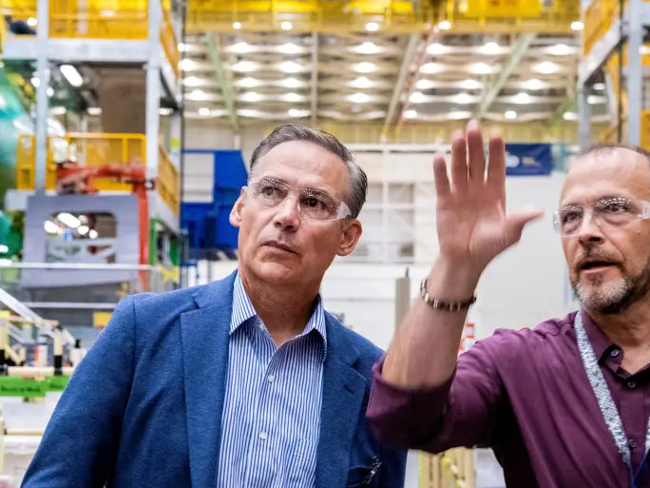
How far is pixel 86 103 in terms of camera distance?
85.3 feet

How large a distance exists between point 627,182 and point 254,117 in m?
38.2

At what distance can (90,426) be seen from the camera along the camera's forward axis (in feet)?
7.09

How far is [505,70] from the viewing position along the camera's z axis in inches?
1315

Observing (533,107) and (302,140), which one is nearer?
(302,140)

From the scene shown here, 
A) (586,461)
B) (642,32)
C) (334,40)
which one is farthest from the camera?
(334,40)

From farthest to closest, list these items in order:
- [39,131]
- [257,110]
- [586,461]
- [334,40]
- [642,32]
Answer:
[257,110]
[334,40]
[39,131]
[642,32]
[586,461]

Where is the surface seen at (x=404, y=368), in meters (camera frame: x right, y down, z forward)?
(0.14, 0.22, 1.92)

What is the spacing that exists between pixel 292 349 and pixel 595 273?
656mm

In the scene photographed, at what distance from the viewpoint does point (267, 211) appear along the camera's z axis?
7.69 feet

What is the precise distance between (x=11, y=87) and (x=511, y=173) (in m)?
12.3

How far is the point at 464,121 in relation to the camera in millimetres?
39267

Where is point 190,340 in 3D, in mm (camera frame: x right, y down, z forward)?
(-284, 203, 2284)

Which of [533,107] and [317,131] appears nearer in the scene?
[317,131]

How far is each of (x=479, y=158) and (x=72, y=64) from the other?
58.5ft

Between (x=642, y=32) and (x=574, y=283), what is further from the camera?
(x=642, y=32)

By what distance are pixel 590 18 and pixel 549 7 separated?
9.75 metres

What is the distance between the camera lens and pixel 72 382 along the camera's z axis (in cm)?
222

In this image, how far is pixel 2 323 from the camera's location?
23.7 ft

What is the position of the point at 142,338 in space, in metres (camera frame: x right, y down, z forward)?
(-0.38, 0.20, 2.27)

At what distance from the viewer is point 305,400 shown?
2324 mm

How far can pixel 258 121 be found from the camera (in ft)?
133

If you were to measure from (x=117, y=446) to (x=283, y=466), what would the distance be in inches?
13.6
